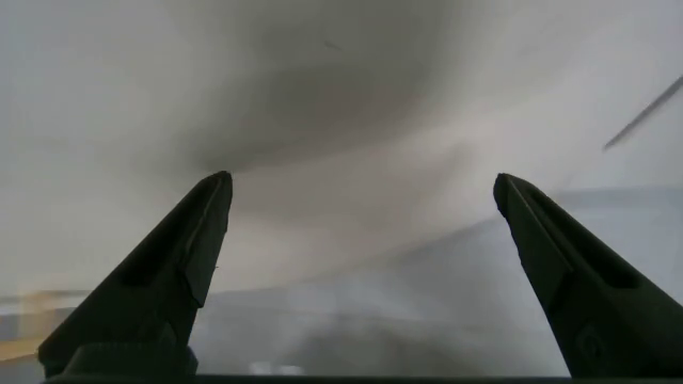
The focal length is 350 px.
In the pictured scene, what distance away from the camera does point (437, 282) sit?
2.102 feet

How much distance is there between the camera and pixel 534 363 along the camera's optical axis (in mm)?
560

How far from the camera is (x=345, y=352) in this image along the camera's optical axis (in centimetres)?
68.3

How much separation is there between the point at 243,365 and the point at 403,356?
357 mm

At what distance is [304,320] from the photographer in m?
0.729

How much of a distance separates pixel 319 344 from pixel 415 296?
0.727 feet

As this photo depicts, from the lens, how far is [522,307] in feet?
1.900

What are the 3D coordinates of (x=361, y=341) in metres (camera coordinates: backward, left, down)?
(-0.675, -0.041, 0.291)

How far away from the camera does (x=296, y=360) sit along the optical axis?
0.720m

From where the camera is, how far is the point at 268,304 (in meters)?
0.767

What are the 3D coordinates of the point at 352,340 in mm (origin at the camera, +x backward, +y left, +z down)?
(-682, -25, 292)

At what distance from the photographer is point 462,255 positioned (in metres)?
0.630

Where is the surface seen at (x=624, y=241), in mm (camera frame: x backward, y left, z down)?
(-535, -437, 78)

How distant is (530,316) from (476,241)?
0.475 ft

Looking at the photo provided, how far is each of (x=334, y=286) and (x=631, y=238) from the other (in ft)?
1.663

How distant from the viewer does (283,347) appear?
0.736m

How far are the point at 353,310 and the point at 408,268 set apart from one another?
0.455 ft

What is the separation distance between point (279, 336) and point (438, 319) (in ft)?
1.103
